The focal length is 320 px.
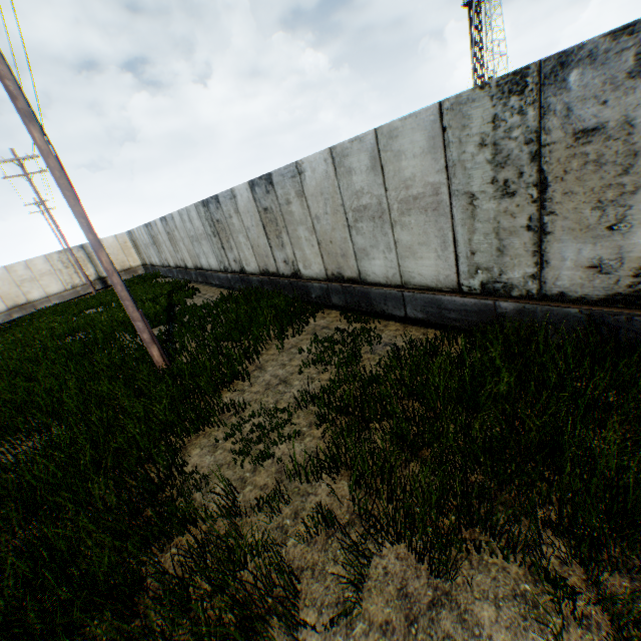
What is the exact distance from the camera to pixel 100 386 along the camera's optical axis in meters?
7.71

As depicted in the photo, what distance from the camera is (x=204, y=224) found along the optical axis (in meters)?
13.2

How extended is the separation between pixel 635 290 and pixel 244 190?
9.06 m

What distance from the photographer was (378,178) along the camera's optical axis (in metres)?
5.88

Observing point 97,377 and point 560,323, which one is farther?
point 97,377

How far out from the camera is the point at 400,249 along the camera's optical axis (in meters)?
6.23

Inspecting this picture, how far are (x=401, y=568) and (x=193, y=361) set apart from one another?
5.94 m

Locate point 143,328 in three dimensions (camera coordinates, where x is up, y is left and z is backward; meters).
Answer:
(-0.17, 4.04, -7.32)

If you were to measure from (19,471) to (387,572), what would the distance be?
6.02 meters

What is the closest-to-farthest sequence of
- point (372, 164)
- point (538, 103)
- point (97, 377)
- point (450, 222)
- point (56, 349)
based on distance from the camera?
1. point (538, 103)
2. point (450, 222)
3. point (372, 164)
4. point (97, 377)
5. point (56, 349)

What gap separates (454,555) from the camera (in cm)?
284

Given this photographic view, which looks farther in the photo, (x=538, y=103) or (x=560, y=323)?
(x=560, y=323)

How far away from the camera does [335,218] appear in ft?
23.7

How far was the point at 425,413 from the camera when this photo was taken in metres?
4.10

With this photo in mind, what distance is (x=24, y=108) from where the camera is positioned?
5.63 m

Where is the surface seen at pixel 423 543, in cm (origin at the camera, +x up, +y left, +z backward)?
(-198, -91, -285)

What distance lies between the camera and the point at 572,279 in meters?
4.29

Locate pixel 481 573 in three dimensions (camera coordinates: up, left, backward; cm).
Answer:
(-211, -134, -267)

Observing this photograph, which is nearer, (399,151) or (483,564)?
(483,564)

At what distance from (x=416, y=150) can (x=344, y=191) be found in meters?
1.86

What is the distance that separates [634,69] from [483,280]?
281 cm

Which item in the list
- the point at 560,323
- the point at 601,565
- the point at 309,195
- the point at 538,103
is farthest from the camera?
the point at 309,195

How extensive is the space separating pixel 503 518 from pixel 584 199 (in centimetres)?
368
